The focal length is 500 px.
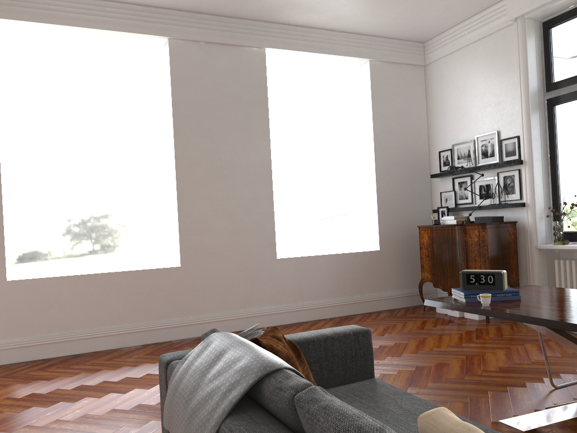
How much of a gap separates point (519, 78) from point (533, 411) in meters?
4.35

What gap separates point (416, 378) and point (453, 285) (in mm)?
2607

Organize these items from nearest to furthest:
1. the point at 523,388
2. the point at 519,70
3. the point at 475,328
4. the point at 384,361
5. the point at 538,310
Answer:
the point at 538,310, the point at 523,388, the point at 384,361, the point at 475,328, the point at 519,70

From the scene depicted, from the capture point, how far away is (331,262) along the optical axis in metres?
6.95

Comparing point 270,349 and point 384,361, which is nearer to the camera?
point 270,349

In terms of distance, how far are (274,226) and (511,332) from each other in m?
3.09

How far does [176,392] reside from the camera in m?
2.16

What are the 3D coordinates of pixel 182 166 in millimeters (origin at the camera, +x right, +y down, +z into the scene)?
(-1293, -744, 6114)

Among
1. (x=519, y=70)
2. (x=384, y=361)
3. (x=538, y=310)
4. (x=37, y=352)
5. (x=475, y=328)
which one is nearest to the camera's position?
(x=538, y=310)

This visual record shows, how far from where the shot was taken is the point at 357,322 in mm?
6507

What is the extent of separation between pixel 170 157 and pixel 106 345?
7.83ft

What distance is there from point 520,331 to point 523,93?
9.36ft

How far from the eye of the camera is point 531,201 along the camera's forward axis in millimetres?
6070

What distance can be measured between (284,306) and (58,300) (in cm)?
274

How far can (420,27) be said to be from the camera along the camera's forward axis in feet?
23.1

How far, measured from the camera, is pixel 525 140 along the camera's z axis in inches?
240

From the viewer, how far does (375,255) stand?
726 cm

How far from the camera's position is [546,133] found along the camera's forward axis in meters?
6.16

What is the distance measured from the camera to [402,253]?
24.5ft

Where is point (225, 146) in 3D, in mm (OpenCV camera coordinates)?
(-798, -1029, 6345)

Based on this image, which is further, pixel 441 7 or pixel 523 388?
pixel 441 7

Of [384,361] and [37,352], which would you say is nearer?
[384,361]

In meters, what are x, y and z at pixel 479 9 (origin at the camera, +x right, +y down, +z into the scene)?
(2.51, -2.85, 6.56)
